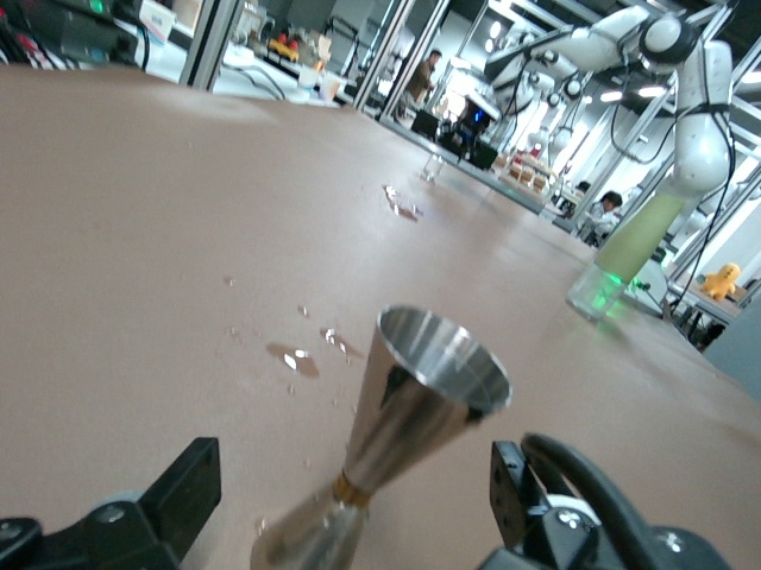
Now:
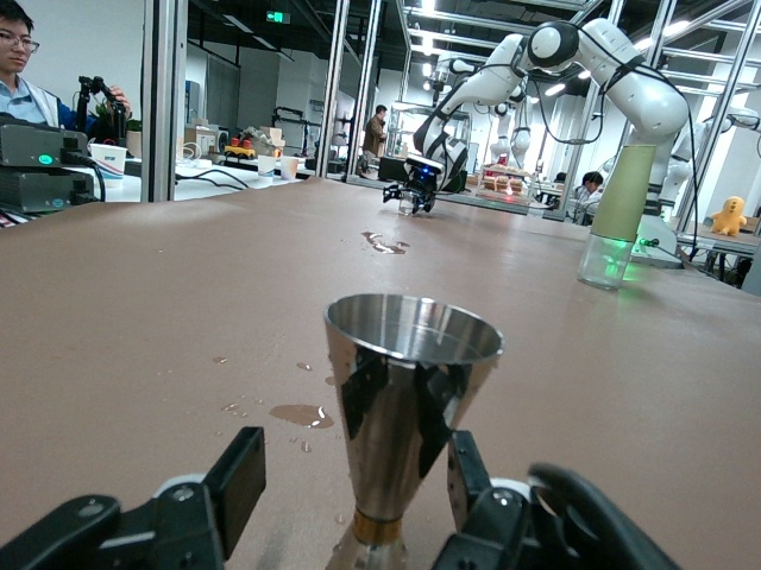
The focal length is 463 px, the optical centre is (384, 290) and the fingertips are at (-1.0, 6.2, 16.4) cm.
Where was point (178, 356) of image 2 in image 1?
[193, 265]
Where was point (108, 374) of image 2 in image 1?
[127, 264]
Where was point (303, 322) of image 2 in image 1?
[310, 265]
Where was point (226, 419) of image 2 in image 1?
[227, 342]
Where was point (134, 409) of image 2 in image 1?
[147, 307]
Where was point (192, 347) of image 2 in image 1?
[206, 259]
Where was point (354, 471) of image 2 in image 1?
[354, 444]
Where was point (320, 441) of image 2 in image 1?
[304, 388]
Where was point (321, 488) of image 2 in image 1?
[297, 431]
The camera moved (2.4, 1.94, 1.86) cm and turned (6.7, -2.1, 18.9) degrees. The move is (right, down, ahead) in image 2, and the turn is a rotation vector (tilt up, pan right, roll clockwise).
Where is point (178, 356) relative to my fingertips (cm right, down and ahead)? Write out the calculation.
Same point in image 1: (193, 265)
Lens distortion: small
Without the rotation = (193, 265) rotated by (-6.7, 2.1, -18.9) degrees = (222, 378)
Shift in x = 222 - 178 = 44 px
Pixels from centre = 222 - 384 = -162 px
Depth = (focal length * move right - pixels from centre * move ahead) / shift = (463 * 2.4 - (-162) * 1.86) / 44 = (1111.2 - (-301.32)) / 44 = 1412.52 / 44 = 32.1 cm
Right of the camera ≈ -14.3 cm
Down from the camera ≈ 4.7 cm
From the fingertips = (right, down, depth) - fingertips = (-14.3, 4.7, 32.1) - (-1.0, 6.2, 16.4) = (-13.3, -1.5, 15.7) cm
Between the fingers? no
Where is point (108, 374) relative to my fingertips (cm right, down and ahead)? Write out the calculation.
Same point in image 1: (127, 264)
Lens distortion: small
Without the rotation = (127, 264) rotated by (-6.7, 2.1, -18.9) degrees = (160, 398)
Shift in x = 160 - 108 = 52 px
Pixels from centre = 160 - 384 = -224 px
Depth = (focal length * move right - pixels from centre * move ahead) / shift = (463 * 2.4 - (-224) * 1.86) / 52 = (1111.2 - (-416.64)) / 52 = 1527.84 / 52 = 29.4 cm
Right of the camera ≈ -17.7 cm
Down from the camera ≈ 5.4 cm
From the fingertips = (right, down, depth) - fingertips = (-17.7, 5.4, 29.4) - (-1.0, 6.2, 16.4) = (-16.7, -0.8, 13.0) cm
Between the fingers? no
